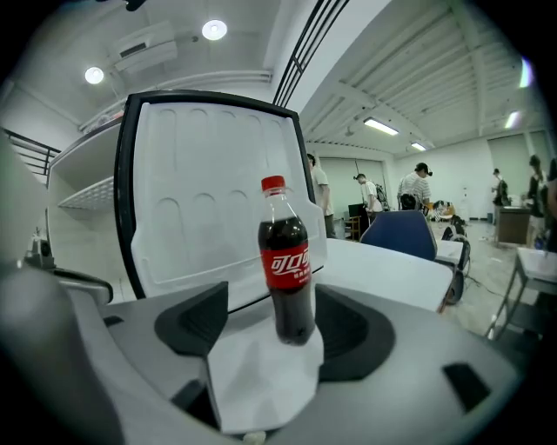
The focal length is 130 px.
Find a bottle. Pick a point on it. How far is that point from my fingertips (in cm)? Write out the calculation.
Where the fingertips would meet: pixel (264, 284), depth ~ 10.7 cm
Bottle: pixel (283, 234), depth ~ 14.2 cm
Ahead = object depth - fingertip depth = 14.2 - 10.7 = 3.5 cm
Right of the fingertips ~ 1.8 cm
Down from the fingertips ~ -4.0 cm
Straight-line distance = sqrt(ahead**2 + right**2 + down**2) = sqrt(3.5**2 + 1.8**2 + (-4.0)**2) = 5.6 cm
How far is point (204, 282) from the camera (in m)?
0.166
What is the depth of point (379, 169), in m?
3.690
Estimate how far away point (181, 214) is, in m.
0.185
